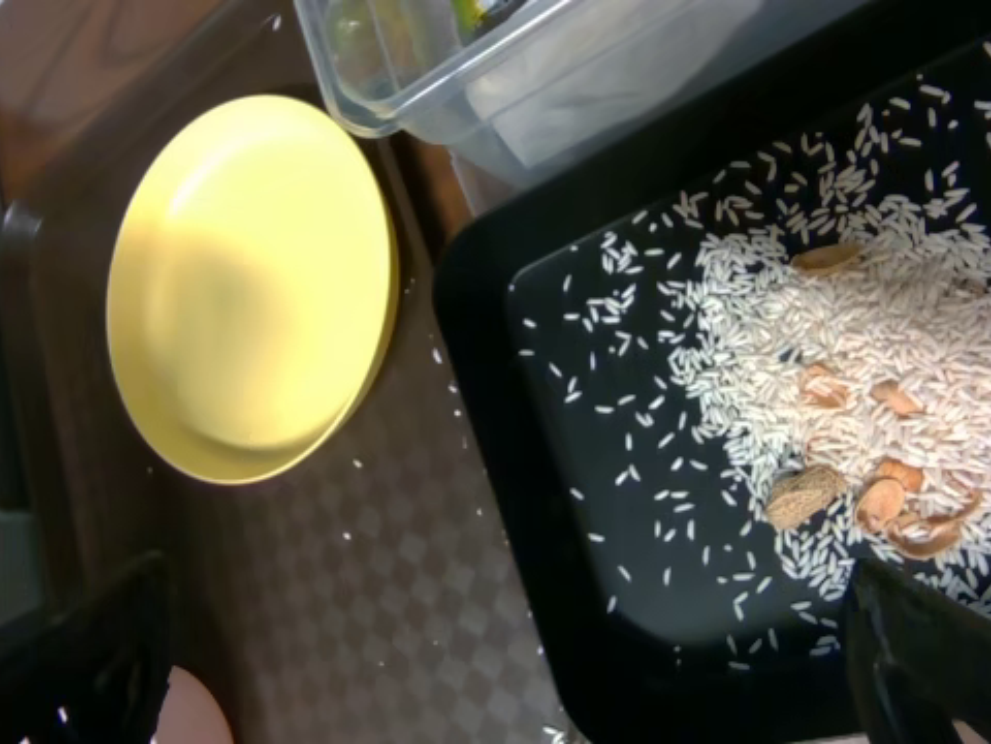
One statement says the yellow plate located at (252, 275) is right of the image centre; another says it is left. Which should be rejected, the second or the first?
The first.
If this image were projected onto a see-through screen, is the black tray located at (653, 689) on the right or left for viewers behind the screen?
Left.
